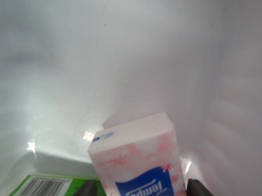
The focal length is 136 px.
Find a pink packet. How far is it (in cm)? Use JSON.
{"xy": [137, 154], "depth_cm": 8.0}
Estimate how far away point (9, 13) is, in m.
0.079
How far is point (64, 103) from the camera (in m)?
0.097
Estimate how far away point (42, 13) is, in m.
0.079
